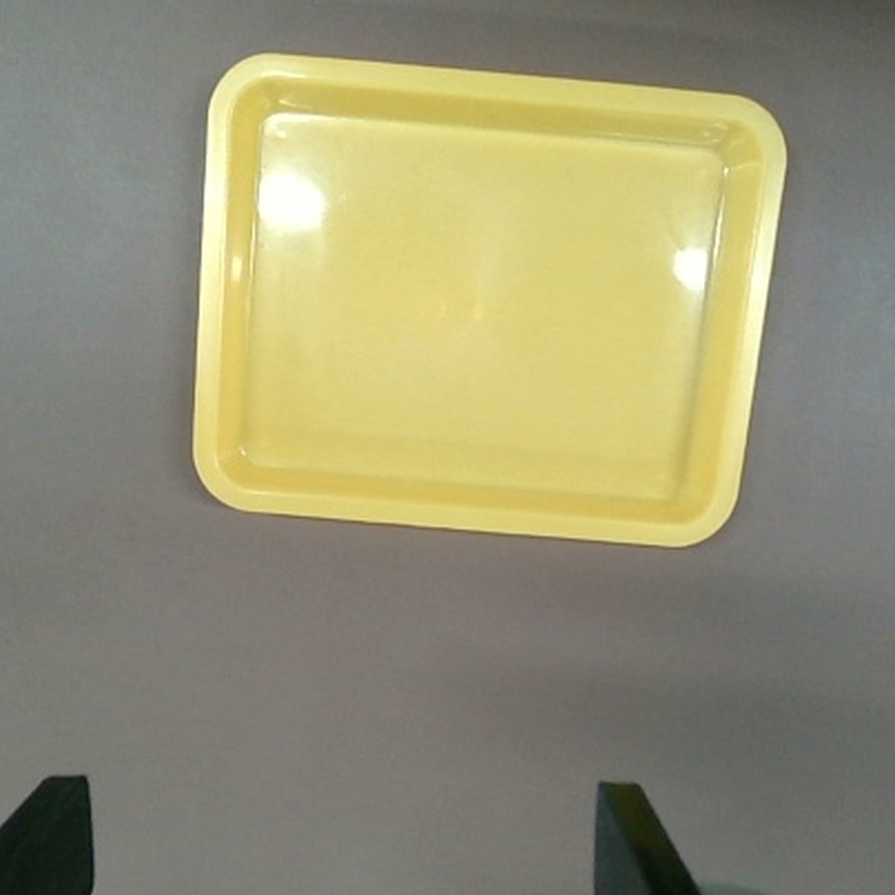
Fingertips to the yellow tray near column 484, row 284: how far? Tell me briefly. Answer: Measured from the fingertips, the yellow tray is 41.5cm away.
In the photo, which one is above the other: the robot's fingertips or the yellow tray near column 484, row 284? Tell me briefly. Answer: The yellow tray near column 484, row 284 appears above the robot's fingertips in the photo.
